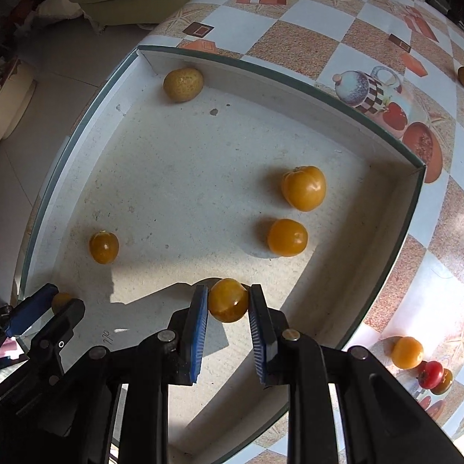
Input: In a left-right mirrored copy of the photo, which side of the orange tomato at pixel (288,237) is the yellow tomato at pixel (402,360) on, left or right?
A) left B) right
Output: A
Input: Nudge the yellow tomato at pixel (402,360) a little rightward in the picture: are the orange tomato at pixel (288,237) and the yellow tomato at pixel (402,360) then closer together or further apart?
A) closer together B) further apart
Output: B
